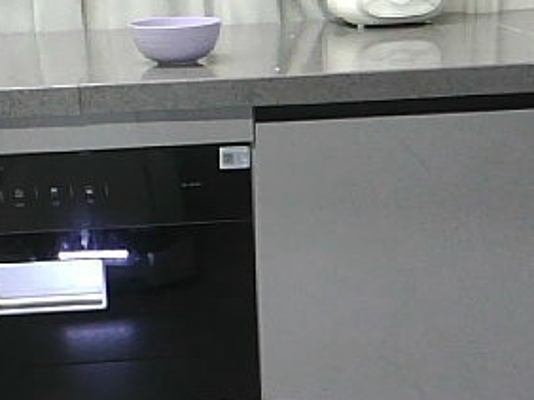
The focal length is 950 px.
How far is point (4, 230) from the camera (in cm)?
129.6
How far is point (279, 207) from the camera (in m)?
1.30
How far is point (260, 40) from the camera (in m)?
1.57
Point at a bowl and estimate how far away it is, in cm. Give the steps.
Pixel: (173, 40)
Endpoints: (135, 39), (216, 39)
Size in pixels = 216 − 135 = 81 px
Real size ≈ 11.3 cm
Distance = focal length × real size ÷ size in pixels = 950 × 11.3 ÷ 81 = 132.5 cm
